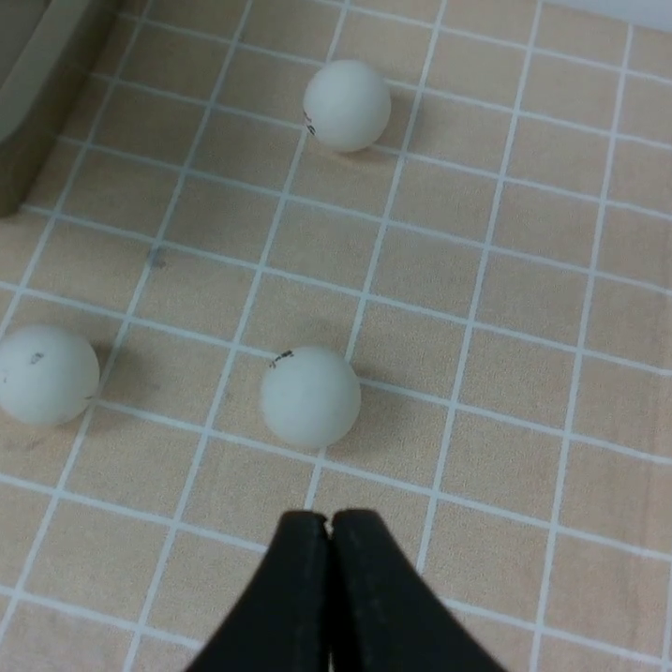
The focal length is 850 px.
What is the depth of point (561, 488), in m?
0.34
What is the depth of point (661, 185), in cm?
40.4
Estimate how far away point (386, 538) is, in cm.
10.4
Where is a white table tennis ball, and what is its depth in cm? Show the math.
Pixel: (347, 97)
Endpoints: (316, 74), (379, 137)
Apparent size = √((379 − 316)² + (137 − 74)²) = 89 px
Real size ≈ 3.9 cm
Depth = focal length × real size / apparent size = 850 × 3.9 / 89 = 37.2 cm
